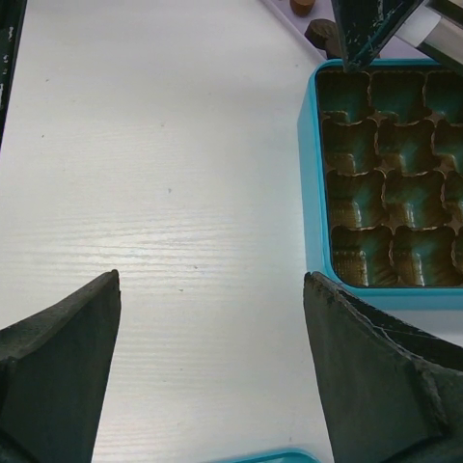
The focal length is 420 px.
Robot, is the teal box @ (453, 224) under 30 centimetres from your finger tips?
1: No
2: Yes
2: Yes
